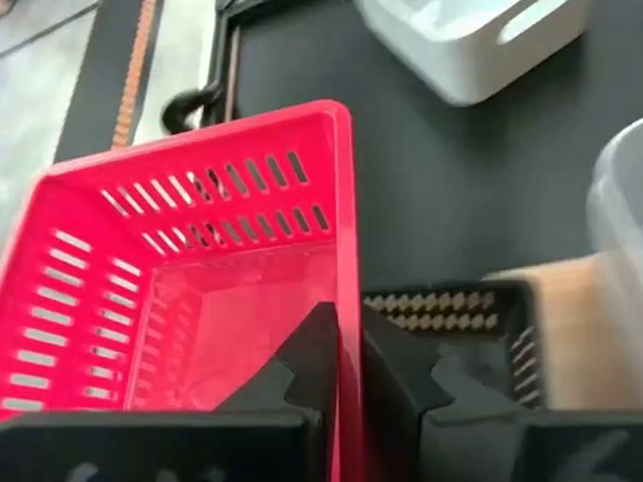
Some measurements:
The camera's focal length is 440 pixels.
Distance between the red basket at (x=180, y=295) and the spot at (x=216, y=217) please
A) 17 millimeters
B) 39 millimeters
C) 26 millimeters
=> B)
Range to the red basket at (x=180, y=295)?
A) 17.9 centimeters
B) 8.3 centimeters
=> A)
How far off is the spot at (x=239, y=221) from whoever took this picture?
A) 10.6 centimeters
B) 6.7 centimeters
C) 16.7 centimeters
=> C)
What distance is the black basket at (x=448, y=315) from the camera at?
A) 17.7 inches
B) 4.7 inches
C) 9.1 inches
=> C)
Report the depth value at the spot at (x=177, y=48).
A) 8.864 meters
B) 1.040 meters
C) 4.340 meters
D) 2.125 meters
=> D)
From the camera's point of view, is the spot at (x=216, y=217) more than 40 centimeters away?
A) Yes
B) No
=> B)
